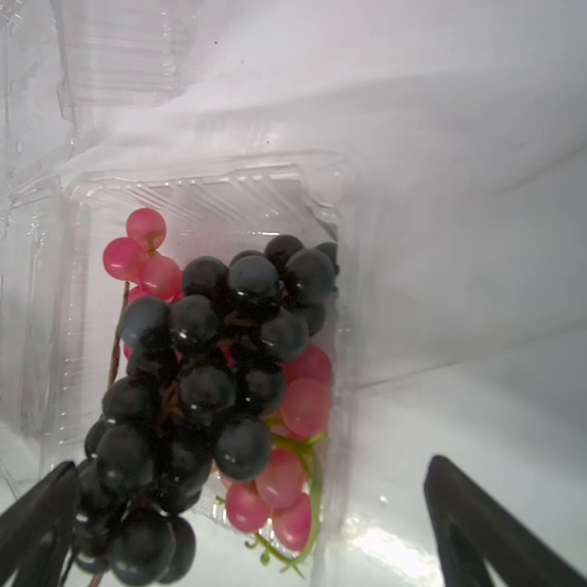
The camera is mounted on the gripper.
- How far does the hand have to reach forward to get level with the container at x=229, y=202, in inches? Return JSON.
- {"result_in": 4.5}
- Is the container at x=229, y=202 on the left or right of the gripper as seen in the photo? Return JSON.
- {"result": "left"}
